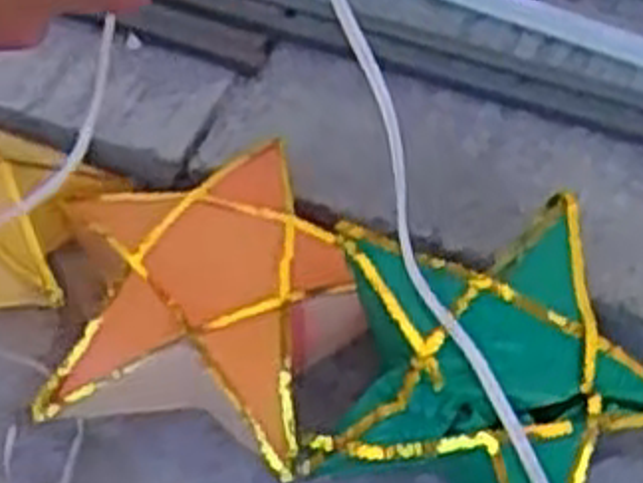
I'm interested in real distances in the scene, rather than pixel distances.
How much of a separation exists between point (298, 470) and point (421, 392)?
0.081m

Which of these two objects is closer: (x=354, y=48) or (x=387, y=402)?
(x=387, y=402)

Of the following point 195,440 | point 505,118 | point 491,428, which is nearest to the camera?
point 491,428

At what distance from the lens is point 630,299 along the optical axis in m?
0.818

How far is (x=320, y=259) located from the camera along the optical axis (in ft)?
2.554

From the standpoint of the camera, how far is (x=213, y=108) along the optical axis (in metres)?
0.928

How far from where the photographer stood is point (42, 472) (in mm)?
780

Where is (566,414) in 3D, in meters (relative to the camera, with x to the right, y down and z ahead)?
(0.133, 0.094, 0.710)

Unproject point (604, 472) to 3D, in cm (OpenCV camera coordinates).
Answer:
(16.7, 13.7, 77.2)

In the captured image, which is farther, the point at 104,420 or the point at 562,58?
the point at 562,58

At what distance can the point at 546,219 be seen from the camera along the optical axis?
0.792 metres

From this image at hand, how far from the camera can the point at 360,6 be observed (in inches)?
36.83

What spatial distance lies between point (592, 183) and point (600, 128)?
55mm

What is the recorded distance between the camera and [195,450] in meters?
0.773

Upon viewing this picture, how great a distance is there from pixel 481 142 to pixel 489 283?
0.201 meters

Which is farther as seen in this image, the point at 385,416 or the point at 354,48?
the point at 354,48

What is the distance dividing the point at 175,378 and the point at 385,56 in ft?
0.976

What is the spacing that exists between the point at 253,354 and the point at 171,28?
12.52 inches

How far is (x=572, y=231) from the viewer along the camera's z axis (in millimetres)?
776

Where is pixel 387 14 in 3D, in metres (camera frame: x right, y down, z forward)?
(0.048, -0.165, 0.952)

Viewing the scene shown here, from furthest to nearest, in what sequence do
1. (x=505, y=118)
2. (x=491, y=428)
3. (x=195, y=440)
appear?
(x=505, y=118) > (x=195, y=440) > (x=491, y=428)

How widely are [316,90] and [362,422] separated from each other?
31.6cm

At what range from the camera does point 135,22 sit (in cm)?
96.1
